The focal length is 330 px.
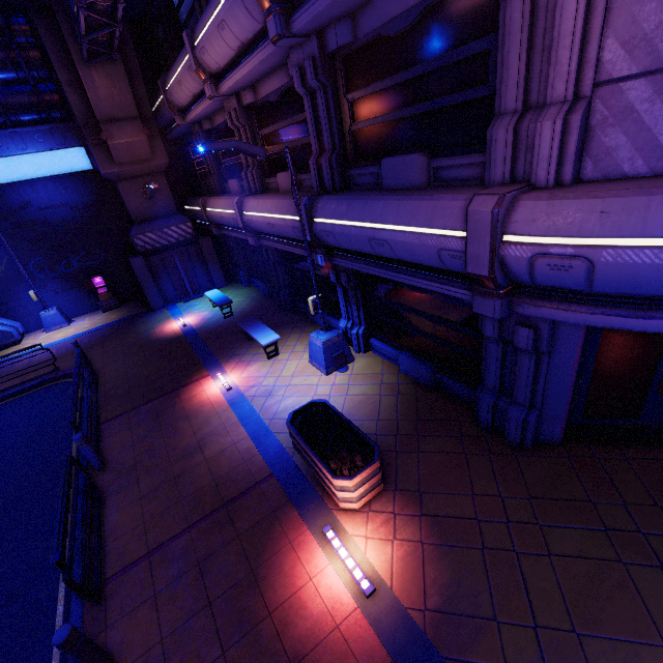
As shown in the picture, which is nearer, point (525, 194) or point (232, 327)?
point (525, 194)

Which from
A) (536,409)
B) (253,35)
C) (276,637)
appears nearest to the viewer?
(276,637)

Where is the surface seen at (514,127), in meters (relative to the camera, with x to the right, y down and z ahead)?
(2.37, -2.64, 4.29)

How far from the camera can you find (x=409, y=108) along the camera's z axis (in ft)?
19.7

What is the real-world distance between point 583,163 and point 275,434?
24.2 ft

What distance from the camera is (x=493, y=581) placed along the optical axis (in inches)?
182

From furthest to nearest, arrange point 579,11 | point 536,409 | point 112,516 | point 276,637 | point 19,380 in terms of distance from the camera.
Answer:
point 19,380
point 112,516
point 536,409
point 276,637
point 579,11

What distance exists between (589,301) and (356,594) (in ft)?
16.8

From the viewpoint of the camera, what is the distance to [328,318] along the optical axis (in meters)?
11.9

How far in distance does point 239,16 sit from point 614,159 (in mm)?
7939

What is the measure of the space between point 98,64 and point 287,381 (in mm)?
14152

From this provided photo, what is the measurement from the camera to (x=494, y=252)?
4.36 meters

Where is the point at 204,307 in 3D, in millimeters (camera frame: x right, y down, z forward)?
(-6263, -1201, 16359)

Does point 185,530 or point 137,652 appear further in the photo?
point 185,530

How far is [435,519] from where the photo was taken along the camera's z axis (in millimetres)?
5488

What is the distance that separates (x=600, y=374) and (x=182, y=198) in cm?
2107

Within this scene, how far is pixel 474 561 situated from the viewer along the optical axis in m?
4.86

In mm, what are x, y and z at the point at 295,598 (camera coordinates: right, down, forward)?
(-524, 3910, 4859)

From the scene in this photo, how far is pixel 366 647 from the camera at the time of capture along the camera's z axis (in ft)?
13.9

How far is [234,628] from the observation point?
4.67m

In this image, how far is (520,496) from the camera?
5.57m

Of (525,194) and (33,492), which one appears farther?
(33,492)

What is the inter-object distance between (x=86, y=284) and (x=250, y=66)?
1496 centimetres
